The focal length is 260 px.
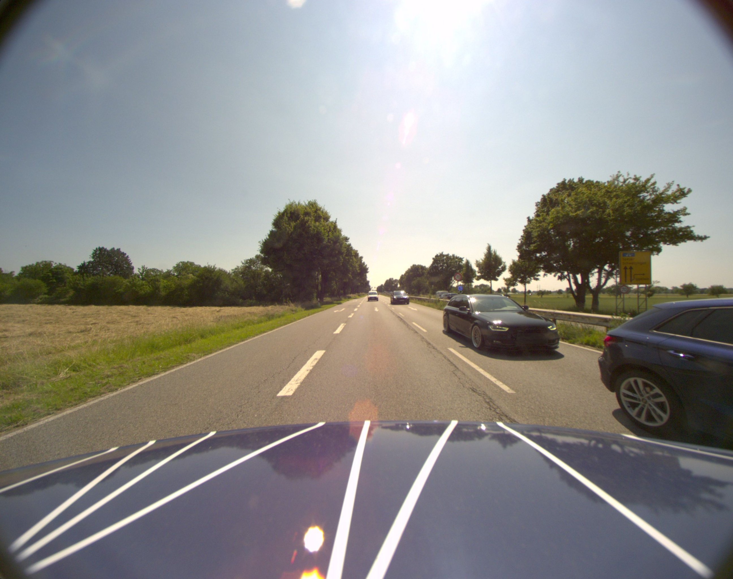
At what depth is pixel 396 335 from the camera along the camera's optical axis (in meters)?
9.88

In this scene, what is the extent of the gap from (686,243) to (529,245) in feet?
33.2

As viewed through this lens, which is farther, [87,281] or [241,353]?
[87,281]

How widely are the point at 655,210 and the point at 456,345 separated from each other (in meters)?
22.8

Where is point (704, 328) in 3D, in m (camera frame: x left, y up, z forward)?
(-3.06, -0.33, 2.34)

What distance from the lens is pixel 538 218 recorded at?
25024 millimetres

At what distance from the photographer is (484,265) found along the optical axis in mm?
45260

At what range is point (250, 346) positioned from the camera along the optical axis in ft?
27.5

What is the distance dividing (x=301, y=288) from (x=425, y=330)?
2441 cm

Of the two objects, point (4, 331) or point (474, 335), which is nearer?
point (474, 335)

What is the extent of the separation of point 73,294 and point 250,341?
77161 mm

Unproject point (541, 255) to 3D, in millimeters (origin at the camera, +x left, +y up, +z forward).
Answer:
(-17115, 3615, 25385)

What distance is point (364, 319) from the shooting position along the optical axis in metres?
15.5

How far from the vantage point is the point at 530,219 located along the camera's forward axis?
99.3 feet

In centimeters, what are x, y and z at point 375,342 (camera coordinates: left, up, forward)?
(-25, -164, 849)

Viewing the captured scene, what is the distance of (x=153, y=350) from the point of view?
7670 mm

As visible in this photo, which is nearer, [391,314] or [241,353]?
[241,353]

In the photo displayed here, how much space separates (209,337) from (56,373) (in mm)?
4830

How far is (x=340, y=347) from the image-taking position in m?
7.98

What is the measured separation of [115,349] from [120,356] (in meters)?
1.80

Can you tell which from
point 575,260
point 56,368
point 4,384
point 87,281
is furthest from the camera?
point 87,281

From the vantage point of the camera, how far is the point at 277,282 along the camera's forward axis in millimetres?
55407

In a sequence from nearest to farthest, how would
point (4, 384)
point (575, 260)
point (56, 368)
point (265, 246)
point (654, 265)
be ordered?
point (4, 384), point (56, 368), point (654, 265), point (575, 260), point (265, 246)
